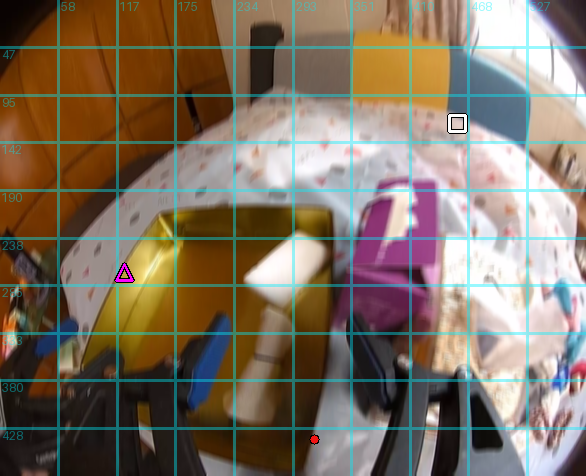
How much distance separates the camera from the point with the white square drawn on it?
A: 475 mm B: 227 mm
A
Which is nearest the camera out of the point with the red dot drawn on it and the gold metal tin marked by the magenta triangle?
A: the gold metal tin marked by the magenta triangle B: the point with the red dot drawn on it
B
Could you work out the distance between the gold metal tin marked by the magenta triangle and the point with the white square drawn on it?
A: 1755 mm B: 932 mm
B
